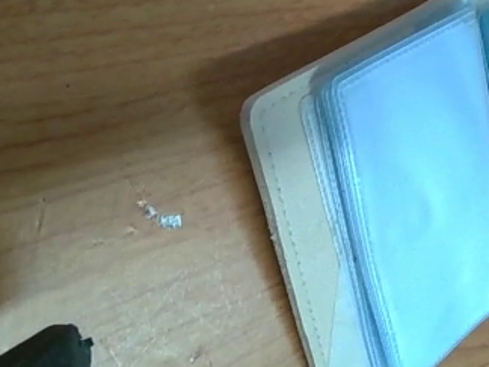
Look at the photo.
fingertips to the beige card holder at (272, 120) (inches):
2
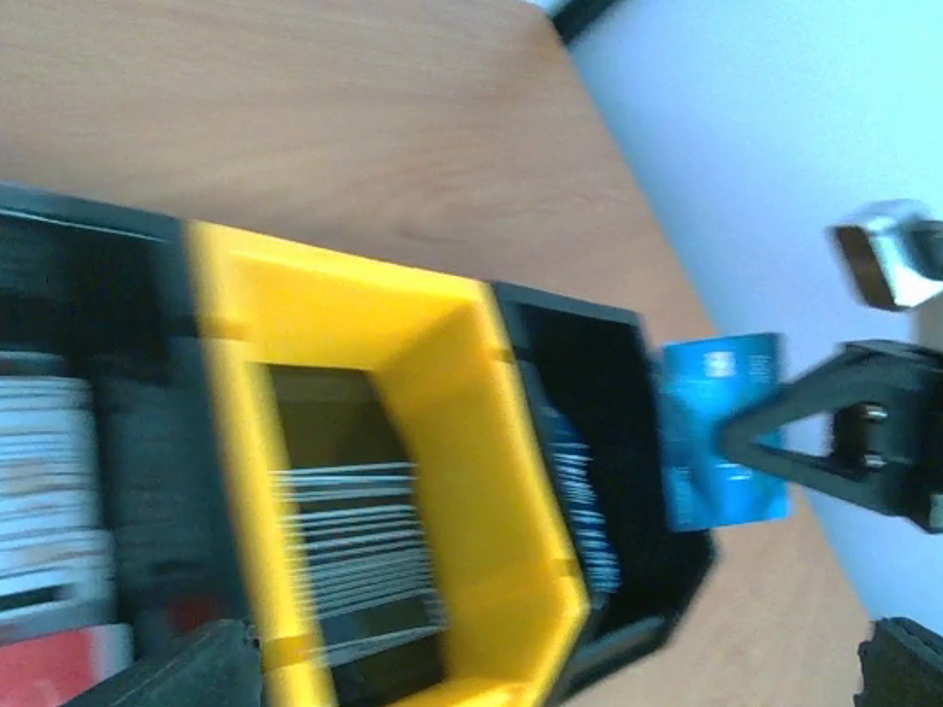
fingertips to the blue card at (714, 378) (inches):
9
